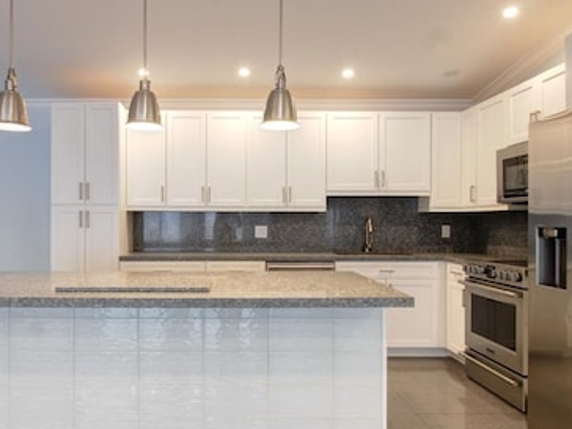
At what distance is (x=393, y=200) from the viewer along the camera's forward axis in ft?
16.8

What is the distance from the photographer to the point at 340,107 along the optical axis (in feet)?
16.6

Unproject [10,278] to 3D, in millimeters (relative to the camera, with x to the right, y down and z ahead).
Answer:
(-1428, 332, 2356)

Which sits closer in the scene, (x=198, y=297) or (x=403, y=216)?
(x=198, y=297)

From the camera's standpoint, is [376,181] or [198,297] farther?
[376,181]

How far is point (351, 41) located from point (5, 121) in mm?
2515

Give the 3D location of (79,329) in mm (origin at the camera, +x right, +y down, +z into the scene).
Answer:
(-951, 526, 2122)

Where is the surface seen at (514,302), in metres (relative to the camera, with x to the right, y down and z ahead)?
(1.48, 0.59, 3.41)

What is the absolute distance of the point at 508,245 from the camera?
4581 millimetres

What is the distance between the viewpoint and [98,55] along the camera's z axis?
374 centimetres

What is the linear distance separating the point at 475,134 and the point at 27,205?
4335mm

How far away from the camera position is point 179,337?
7.14 ft

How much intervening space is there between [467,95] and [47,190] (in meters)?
4.32

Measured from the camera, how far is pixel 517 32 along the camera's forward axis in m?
3.82

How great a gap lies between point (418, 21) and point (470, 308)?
7.13ft

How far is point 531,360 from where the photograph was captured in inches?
112

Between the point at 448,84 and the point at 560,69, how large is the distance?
54.5 inches

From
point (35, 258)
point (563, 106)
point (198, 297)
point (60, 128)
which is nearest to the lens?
point (198, 297)

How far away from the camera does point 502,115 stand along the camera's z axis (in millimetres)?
4096

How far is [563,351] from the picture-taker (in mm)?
2576

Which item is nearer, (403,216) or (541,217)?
(541,217)

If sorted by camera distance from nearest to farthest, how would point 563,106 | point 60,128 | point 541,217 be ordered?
point 541,217 < point 563,106 < point 60,128

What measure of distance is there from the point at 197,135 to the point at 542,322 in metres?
3.08
